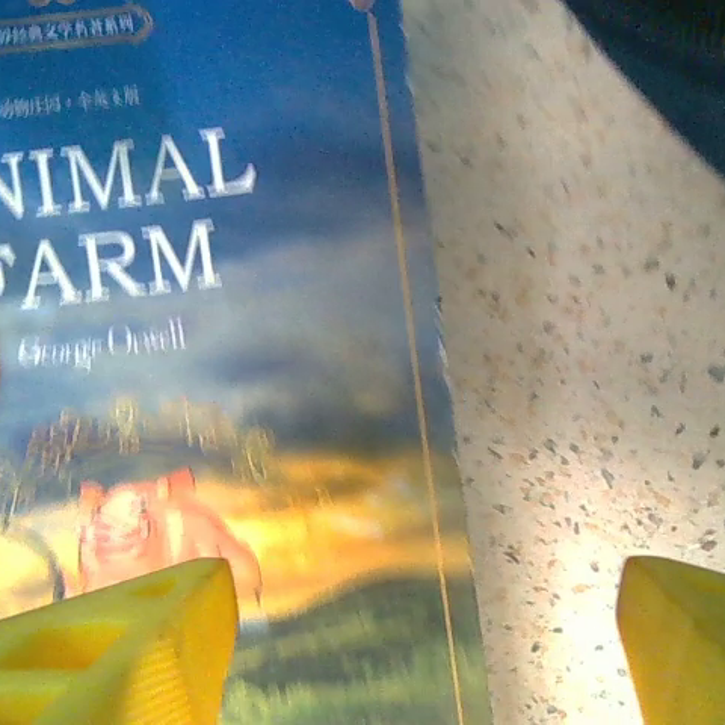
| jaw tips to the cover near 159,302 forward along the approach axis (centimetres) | 5.2 |
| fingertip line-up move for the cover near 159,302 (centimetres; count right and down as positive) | (-5.7, -2.9) |
